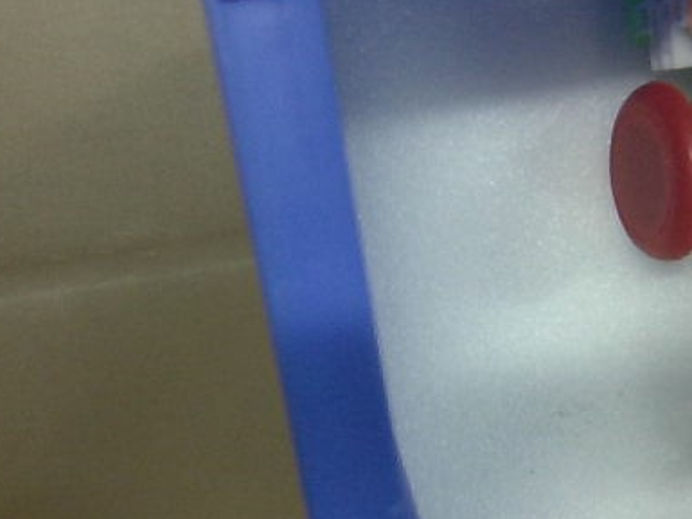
please estimate depth for the surface at <94, 342>
Report lengths in mm. 235
What's the distance from my viewpoint to the surface at <67, 49>? Report lengths in mm. 220
Where along the depth axis is the surface at <216, 345>, counting from the camera? Report lengths in mm. 237
From this vantage point, how far off is the surface at <6, 110>? Report lengths in mm. 222
Can you measure the surface at <121, 318> to the surface at <216, 345>? Report lengths in mm. 28
How far back from the lens is the surface at <105, 275>? Report lengths in mm. 232
In this picture, how far from the camera is the surface at <8, 413>? Report lengths in mm. 239
